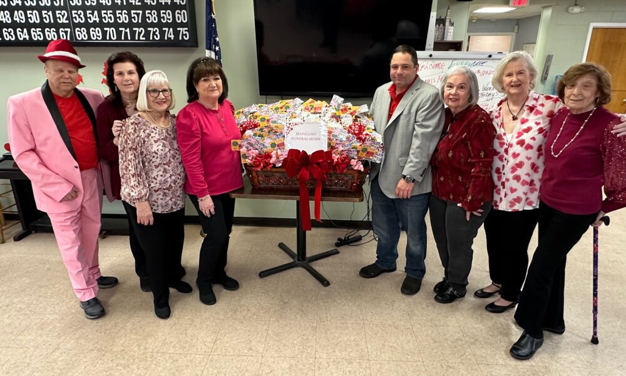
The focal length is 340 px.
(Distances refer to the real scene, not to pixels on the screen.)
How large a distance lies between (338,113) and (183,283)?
5.15 feet

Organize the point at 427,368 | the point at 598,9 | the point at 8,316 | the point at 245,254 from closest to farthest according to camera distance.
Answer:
the point at 427,368
the point at 8,316
the point at 245,254
the point at 598,9

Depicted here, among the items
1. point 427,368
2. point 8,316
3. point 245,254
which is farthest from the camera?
point 245,254

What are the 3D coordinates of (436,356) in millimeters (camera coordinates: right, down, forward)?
(658, 903, 1837)

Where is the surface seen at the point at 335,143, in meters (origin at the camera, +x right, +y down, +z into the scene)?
(0.13, -0.25, 1.93)

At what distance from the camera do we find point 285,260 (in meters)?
2.82

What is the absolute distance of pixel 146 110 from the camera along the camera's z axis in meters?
1.88

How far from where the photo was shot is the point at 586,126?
1556mm

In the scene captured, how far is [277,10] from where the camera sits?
9.14ft

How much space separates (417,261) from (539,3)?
528 centimetres

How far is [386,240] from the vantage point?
2.53 m

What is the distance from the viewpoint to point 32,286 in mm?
2461

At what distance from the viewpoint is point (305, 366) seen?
1771mm

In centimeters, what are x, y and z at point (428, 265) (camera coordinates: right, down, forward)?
(93, 62, 276)

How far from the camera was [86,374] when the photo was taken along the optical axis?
5.65ft

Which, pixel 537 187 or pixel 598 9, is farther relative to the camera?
pixel 598 9

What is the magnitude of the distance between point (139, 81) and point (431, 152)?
180 cm

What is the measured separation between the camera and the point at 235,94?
3174mm

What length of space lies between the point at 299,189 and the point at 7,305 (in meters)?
2.08

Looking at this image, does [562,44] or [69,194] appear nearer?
[69,194]

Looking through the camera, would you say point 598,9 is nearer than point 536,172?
No

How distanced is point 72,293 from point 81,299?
313 mm

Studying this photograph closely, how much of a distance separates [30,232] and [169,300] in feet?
6.60
